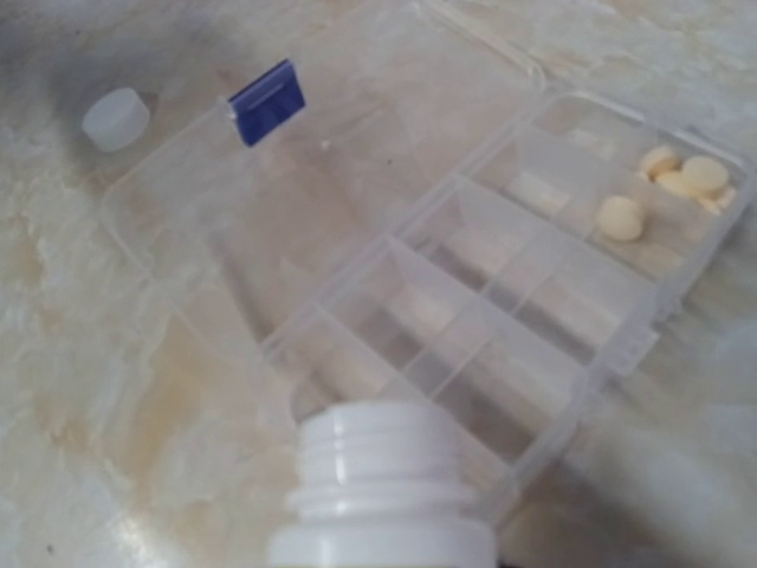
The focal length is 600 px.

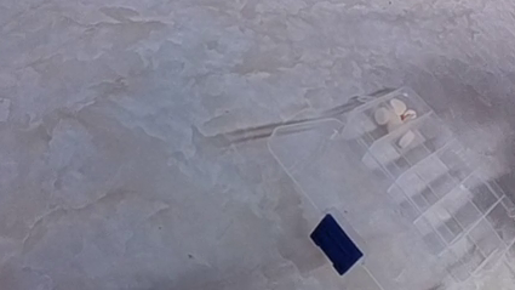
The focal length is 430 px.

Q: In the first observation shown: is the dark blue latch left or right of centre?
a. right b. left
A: b. left
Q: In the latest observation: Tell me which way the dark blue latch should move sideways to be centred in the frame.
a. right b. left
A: b. left
